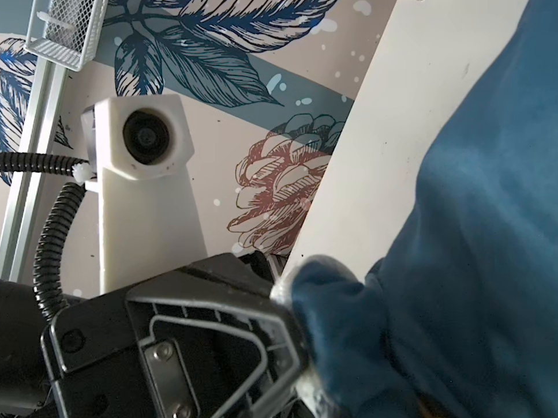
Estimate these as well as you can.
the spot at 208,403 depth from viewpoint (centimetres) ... 13
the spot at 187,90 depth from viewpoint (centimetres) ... 55
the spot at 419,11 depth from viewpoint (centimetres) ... 44
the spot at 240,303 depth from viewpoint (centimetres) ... 11
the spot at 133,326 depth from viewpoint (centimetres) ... 13
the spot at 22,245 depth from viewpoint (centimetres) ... 55
